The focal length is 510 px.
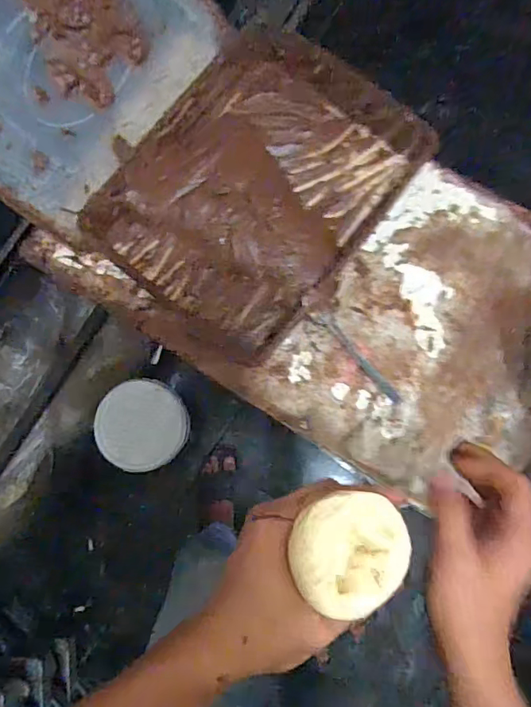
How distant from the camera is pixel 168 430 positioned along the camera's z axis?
133.6 cm

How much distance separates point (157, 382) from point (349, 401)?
79.0cm

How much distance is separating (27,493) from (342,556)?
4.240ft

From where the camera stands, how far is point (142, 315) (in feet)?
2.146

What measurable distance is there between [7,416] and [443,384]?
3.463ft

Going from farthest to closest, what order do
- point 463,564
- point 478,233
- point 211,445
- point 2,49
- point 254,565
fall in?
point 211,445 > point 478,233 > point 2,49 > point 463,564 > point 254,565

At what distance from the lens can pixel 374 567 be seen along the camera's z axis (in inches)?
11.87

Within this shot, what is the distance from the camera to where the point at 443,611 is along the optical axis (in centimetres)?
34.0

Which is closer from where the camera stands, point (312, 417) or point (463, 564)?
point (463, 564)

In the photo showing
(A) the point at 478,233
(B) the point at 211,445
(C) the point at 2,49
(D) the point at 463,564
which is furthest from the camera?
(B) the point at 211,445

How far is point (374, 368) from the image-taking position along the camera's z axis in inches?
24.83

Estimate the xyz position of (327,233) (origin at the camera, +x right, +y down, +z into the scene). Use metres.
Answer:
(0.080, -0.156, 0.655)

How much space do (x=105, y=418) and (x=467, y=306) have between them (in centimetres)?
95.6

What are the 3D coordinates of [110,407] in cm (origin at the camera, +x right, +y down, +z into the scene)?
(-39.7, 13.7, 129.6)

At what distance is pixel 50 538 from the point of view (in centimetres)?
142.4

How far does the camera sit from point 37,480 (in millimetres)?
1384

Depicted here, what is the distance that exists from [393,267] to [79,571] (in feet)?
4.065

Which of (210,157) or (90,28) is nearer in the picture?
(90,28)

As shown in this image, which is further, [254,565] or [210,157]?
[210,157]

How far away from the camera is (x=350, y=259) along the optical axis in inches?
25.66

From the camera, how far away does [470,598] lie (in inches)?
13.08

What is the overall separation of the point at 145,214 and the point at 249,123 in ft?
0.653

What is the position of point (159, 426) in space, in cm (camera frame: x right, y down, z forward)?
(-27.8, 19.1, 132.9)
